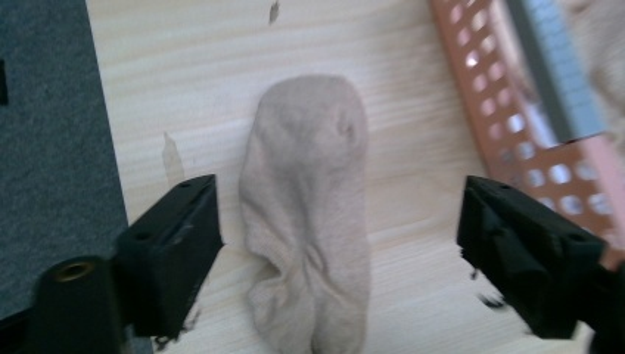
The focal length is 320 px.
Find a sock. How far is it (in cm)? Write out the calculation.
Pixel: (310, 214)
Edge pixels: (242, 215), (364, 214)
Apparent size = √((364 - 242)² + (215 - 214)²) = 122 px
Real size ≈ 7.2 cm
Distance = focal length × real size / apparent size = 320 × 7.2 / 122 = 18.9 cm
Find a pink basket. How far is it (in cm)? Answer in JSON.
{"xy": [518, 124], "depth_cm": 16.5}
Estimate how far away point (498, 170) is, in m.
0.189
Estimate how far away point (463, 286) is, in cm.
19.3
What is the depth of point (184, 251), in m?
0.074
